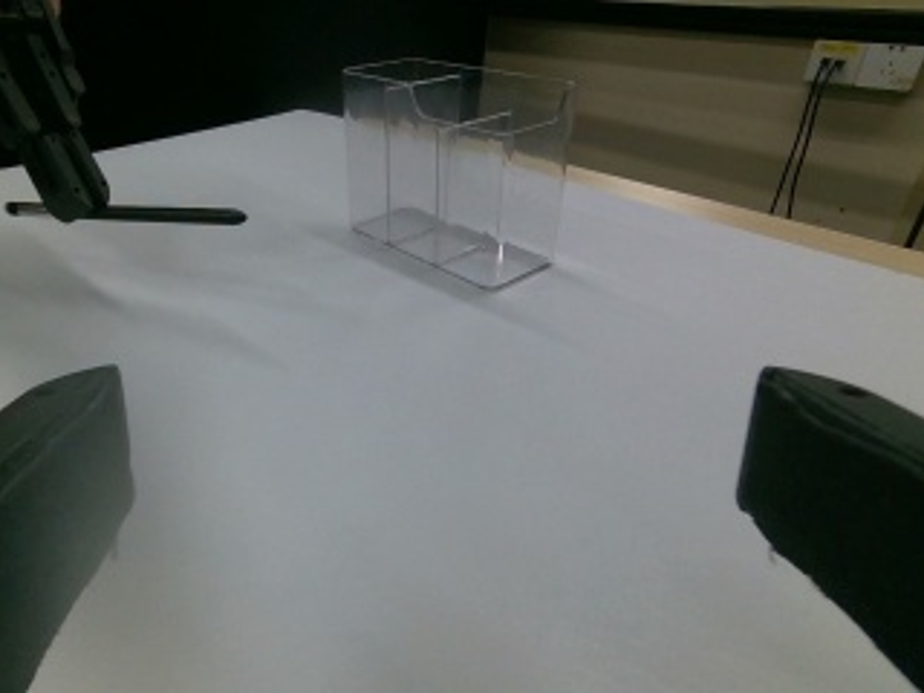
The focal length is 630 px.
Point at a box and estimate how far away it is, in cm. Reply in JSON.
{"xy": [457, 128], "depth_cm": 31.1}
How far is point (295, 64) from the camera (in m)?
1.176
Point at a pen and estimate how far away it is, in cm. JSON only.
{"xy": [168, 215], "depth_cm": 30.5}
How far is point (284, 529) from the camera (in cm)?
20.6
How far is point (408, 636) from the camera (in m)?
0.172
